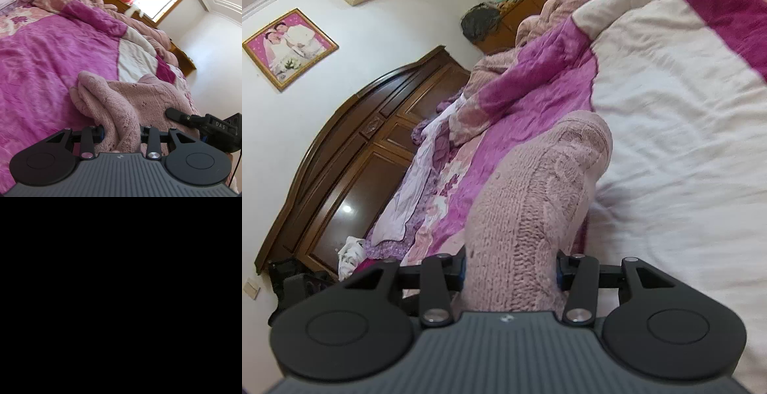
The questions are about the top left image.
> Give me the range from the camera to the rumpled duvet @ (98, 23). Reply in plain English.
The rumpled duvet @ (98, 23) sits about 19.8 inches away.
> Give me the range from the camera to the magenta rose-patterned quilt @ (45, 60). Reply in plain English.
The magenta rose-patterned quilt @ (45, 60) sits about 8.6 inches away.
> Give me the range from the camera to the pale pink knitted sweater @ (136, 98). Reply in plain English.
The pale pink knitted sweater @ (136, 98) sits about 6.6 inches away.
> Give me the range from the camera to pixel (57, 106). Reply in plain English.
Pixel (57, 106) sits about 7.3 inches away.
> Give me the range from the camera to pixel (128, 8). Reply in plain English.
Pixel (128, 8) sits about 67.1 inches away.
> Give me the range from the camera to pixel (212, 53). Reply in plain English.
Pixel (212, 53) sits about 63.5 inches away.
